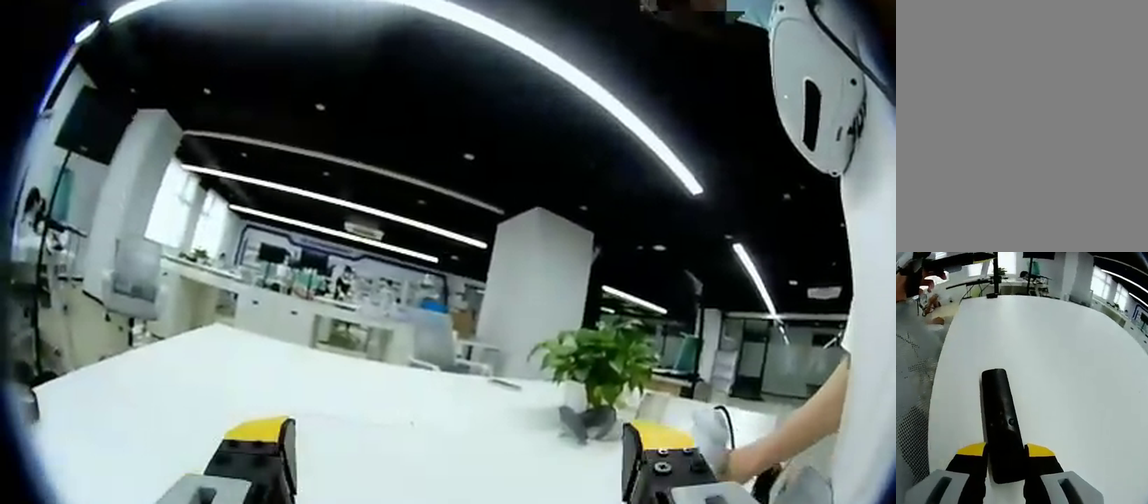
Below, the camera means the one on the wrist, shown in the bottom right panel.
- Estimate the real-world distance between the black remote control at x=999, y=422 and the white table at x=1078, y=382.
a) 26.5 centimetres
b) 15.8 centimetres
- b
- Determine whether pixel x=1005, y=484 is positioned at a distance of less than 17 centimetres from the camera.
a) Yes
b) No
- a
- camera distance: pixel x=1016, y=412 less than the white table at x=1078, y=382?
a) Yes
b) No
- a
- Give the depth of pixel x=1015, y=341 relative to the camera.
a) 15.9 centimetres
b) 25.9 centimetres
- b
